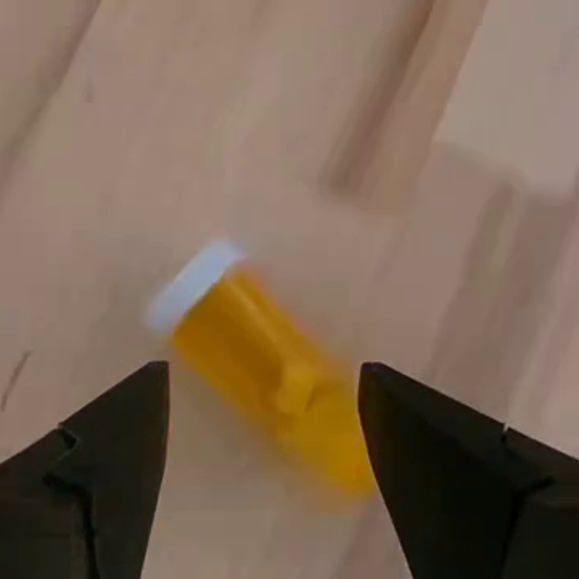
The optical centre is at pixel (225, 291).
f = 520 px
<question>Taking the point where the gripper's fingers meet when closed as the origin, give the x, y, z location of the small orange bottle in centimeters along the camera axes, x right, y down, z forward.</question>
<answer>(-0.7, -0.8, 1.0)</answer>
